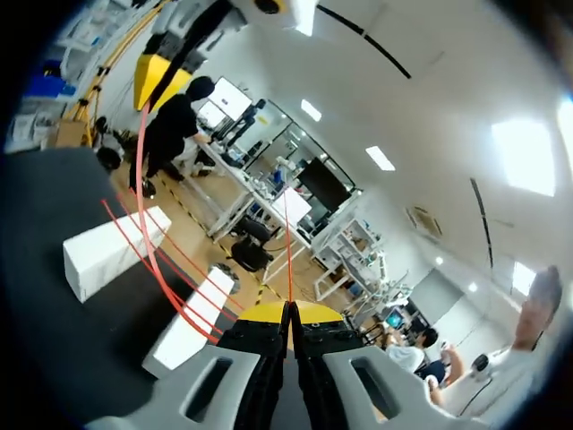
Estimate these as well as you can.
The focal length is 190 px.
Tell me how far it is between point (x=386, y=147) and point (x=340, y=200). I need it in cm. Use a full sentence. The segment joining point (x=386, y=147) and point (x=340, y=200) has a length of 158.2cm.
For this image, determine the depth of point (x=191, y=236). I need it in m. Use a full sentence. The camera sees point (x=191, y=236) at a depth of 1.748m.
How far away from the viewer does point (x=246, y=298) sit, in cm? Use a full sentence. Measured from the camera, point (x=246, y=298) is 172.6cm away.
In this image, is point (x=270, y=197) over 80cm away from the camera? yes
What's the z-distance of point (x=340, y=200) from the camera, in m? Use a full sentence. The camera is separated from point (x=340, y=200) by 2.176m.
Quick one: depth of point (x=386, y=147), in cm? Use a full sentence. From the lens, point (x=386, y=147) is about 278.9cm away.
